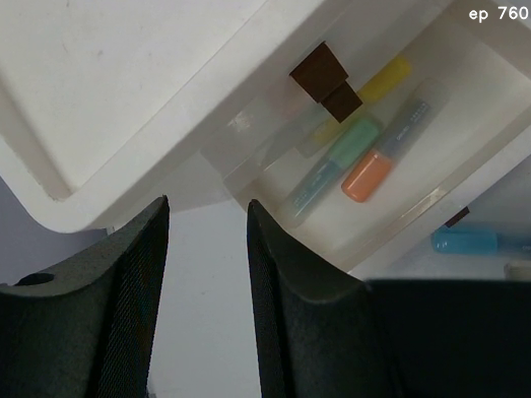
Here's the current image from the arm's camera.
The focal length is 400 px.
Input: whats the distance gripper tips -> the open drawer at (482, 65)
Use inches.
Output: 11.9 inches in a straight line.
